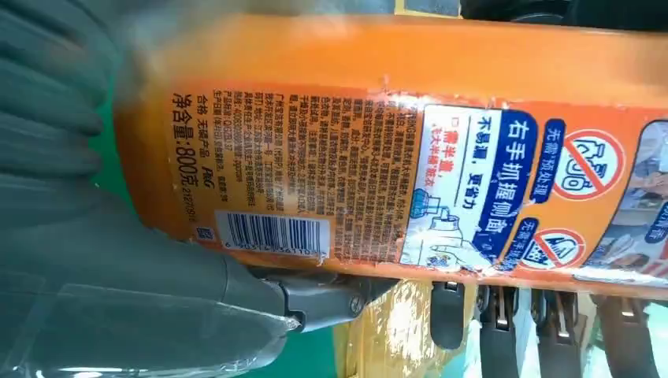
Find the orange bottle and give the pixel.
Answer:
(393, 174)

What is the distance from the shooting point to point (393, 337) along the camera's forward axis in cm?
41.9
